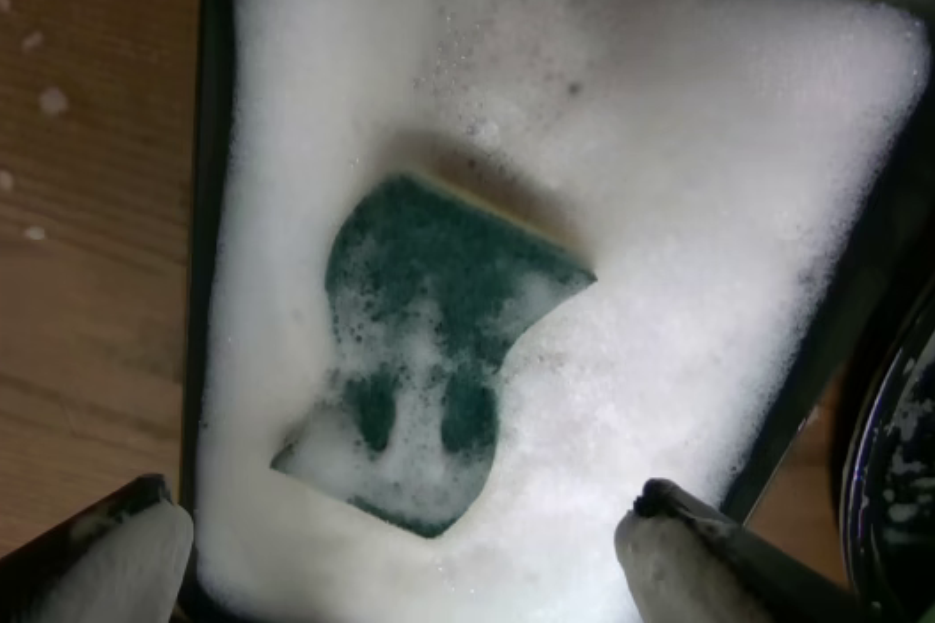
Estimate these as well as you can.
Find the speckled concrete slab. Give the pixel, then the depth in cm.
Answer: I can't answer that: there isn't a speckled concrete slab in the photo.
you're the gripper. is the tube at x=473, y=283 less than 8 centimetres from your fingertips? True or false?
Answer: The camera can't see the tube from here.
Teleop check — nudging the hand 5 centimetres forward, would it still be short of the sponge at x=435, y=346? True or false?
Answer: True.
